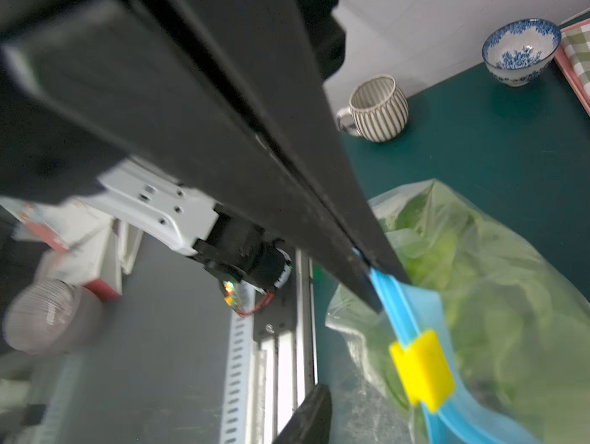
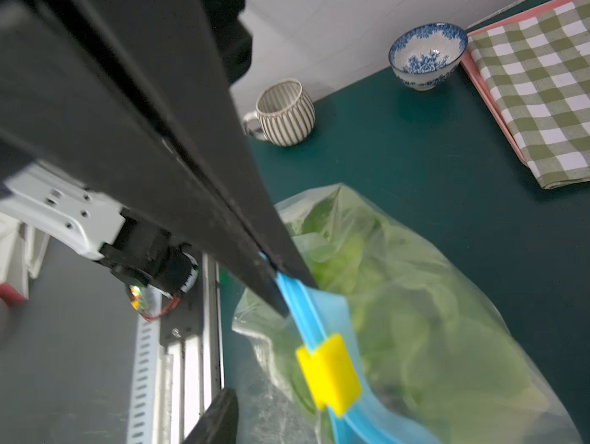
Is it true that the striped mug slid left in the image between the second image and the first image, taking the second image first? no
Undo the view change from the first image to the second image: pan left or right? left
